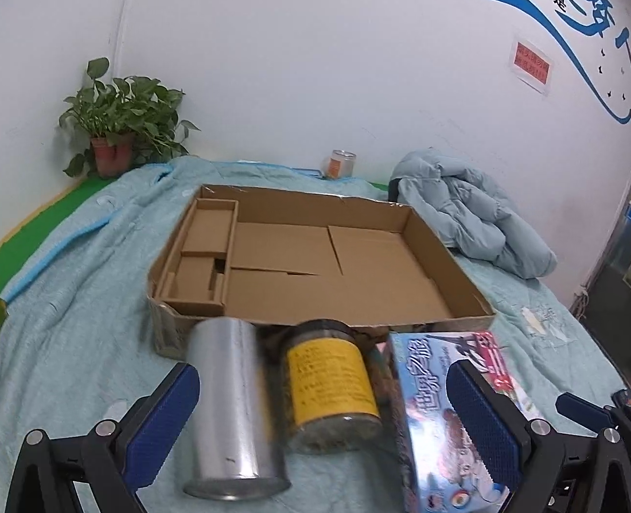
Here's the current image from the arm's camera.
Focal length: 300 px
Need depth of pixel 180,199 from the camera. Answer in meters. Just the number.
0.656
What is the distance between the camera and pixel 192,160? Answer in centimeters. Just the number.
87.1
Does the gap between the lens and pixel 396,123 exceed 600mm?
Yes.
